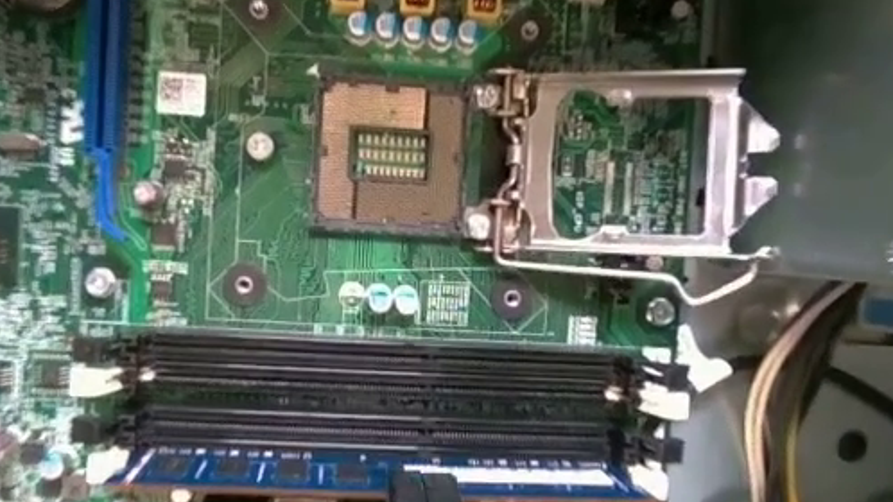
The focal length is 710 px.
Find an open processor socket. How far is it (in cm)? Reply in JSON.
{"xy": [381, 158], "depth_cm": 19.5}
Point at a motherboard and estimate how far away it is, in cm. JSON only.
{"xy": [248, 233], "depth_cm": 19.5}
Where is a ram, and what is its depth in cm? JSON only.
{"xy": [338, 468], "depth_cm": 18.6}
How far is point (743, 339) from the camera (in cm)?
21.3
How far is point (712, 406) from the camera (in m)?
0.215
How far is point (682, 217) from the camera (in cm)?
20.1
